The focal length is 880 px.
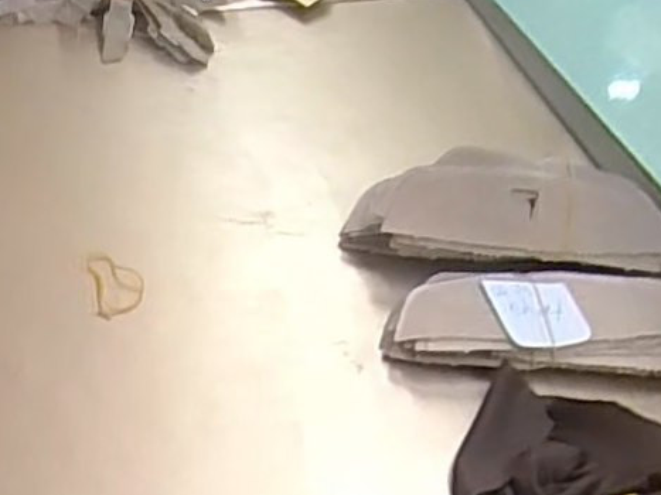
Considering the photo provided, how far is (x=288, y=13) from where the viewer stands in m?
0.788

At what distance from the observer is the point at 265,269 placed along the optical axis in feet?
1.903

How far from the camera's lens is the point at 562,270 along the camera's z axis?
58.2cm

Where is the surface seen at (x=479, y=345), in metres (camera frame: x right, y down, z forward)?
(0.084, 0.055, 0.533)

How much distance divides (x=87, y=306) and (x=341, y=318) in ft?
0.518

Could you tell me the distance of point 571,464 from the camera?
490 mm

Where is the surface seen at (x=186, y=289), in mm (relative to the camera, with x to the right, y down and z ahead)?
(-92, 26, 556)

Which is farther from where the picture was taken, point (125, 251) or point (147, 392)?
point (125, 251)

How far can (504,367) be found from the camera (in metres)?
0.536

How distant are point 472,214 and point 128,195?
0.767 feet

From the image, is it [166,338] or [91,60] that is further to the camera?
[91,60]

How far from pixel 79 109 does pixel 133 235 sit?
0.479ft

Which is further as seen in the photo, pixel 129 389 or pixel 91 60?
pixel 91 60

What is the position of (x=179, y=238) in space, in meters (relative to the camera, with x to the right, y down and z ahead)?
(-0.102, -0.006, 0.584)

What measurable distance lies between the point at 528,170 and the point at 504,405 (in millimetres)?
157

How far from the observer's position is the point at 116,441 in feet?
1.592

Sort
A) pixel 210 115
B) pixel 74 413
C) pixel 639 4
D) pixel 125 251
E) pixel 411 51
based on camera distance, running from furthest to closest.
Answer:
pixel 639 4
pixel 411 51
pixel 210 115
pixel 125 251
pixel 74 413

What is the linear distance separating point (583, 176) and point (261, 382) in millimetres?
251

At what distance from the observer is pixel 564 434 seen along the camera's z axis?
1.667 ft

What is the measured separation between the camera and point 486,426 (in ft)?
1.686

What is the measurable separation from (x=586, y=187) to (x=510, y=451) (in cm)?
18.7

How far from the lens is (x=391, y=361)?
54.0 cm

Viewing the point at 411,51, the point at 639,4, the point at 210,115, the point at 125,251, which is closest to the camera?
the point at 125,251
